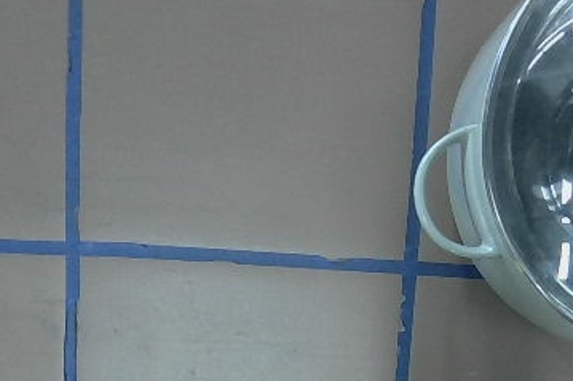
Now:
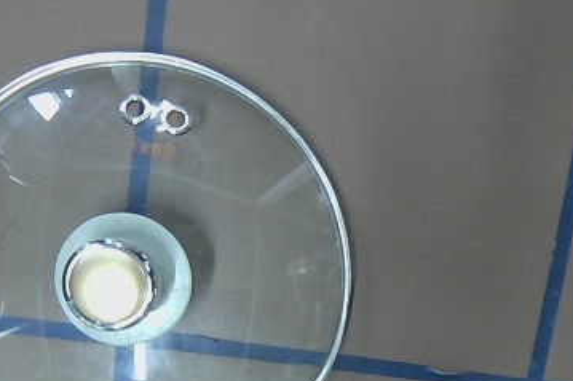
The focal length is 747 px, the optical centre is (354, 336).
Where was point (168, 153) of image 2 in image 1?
[95, 98]
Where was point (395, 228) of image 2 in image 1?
[281, 143]
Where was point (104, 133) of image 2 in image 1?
[44, 86]
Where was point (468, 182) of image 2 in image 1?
[337, 100]
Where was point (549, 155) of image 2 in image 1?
[402, 72]
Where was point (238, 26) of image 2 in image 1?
out of view
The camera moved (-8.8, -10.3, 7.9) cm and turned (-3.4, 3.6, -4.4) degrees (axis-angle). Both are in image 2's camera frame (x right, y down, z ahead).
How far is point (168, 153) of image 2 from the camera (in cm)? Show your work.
Same point in image 1: (95, 98)
Lens distortion: small
Corrected for the turn = (95, 98) rotated by (3.4, -3.6, 4.4) degrees = (57, 20)
Parallax in y = 20 − 153 = -133 px
Pixels from centre = 20 − 336 = -316 px
Depth = (focal length × move down − pixels from centre × move ahead) ÷ parallax = (747 × (-10.3) − (-316) × 7.9) ÷ (-133) = (-7694.1 − (-2496.4)) ÷ (-133) = -5197.7 ÷ (-133) = 39.1 cm
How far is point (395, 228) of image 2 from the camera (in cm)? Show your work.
Same point in image 1: (281, 143)
Lens distortion: small
Corrected for the turn = (281, 143) rotated by (3.4, -3.6, 4.4) degrees = (249, 86)
Parallax in x = 249 − 395 = -146 px
Pixels from centre = 249 − 354 = -105 px
Depth = (focal length × move right − pixels from centre × move ahead) ÷ parallax = (747 × (-8.8) − (-105) × 7.9) ÷ (-146) = (-6573.6 − (-829.5)) ÷ (-146) = -5744.1 ÷ (-146) = 39.3 cm
